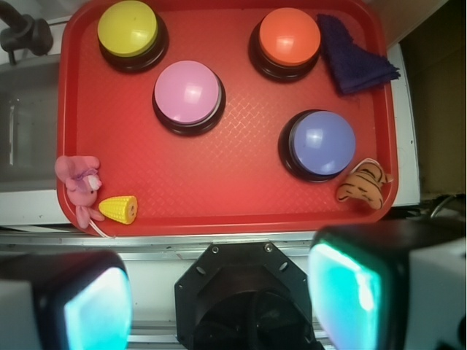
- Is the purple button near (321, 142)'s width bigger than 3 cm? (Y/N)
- Y
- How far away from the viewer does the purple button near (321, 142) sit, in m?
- About 0.265 m from the camera.
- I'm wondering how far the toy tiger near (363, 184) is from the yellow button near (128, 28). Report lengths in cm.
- I'd say 32.3 cm.
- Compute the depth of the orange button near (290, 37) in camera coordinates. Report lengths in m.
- Around 0.266 m.
